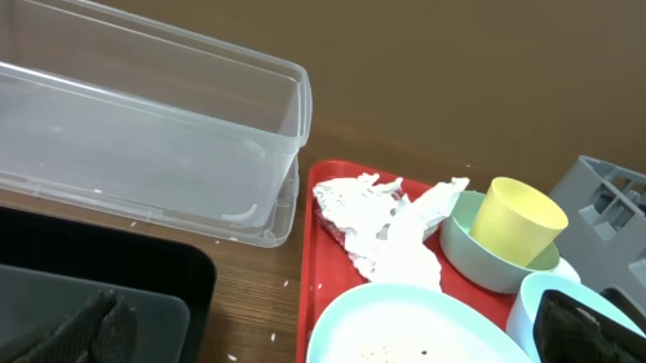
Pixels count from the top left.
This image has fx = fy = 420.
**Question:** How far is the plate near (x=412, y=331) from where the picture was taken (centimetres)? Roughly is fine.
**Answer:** Around 32 centimetres.

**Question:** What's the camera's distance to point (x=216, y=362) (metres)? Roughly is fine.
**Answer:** Its depth is about 0.27 metres.

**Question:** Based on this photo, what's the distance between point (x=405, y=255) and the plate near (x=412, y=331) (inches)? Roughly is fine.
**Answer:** About 3 inches, straight-line.

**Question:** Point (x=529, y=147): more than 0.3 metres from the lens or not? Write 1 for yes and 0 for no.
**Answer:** 1

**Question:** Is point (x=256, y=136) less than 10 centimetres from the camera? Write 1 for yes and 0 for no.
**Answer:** 0

